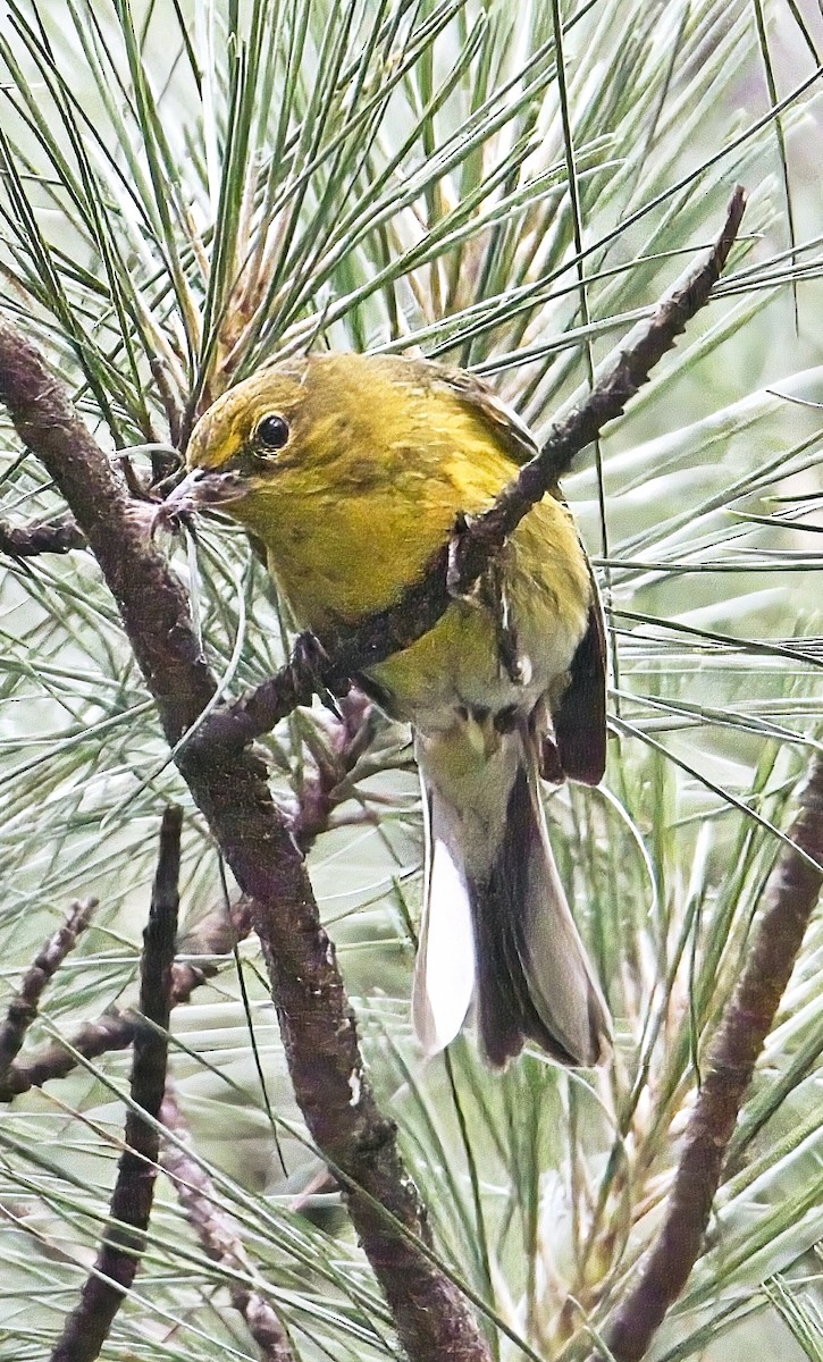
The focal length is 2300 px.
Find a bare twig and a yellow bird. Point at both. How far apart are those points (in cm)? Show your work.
Bare twig: at (483, 526), depth: about 27.7 cm
Yellow bird: at (460, 681), depth: about 37.4 cm
Offset across the image: about 1.9 cm
Depth offset = 37.4 - 27.7 = 9.7 cm
Straight-line distance = sqrt(offset across the image^2 + depth offset^2) = sqrt(1.9^2 + 9.7^2) = 9.9 cm
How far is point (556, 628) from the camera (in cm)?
37.0
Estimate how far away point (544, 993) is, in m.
0.351
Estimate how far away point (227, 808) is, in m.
0.285
